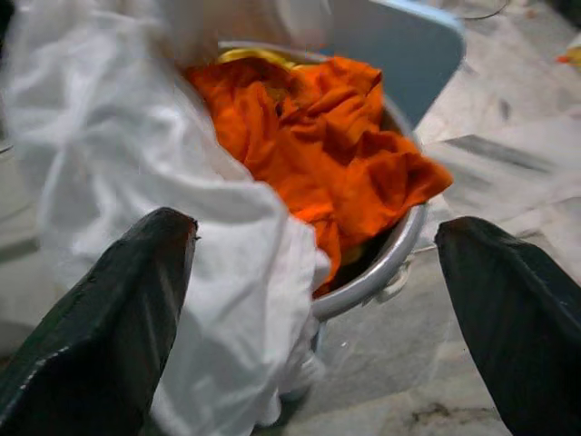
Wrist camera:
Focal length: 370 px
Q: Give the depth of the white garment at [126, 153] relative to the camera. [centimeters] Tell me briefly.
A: It's roughly 21.0 cm from the lens.
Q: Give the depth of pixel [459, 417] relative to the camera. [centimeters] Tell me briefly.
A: It's roughly 75.0 cm from the lens.
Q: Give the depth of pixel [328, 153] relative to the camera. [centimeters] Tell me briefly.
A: It's roughly 32.8 cm from the lens.
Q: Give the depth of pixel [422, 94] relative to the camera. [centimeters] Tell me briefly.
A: It's roughly 44.2 cm from the lens.
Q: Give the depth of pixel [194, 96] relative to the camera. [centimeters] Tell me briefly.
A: It's roughly 26.3 cm from the lens.
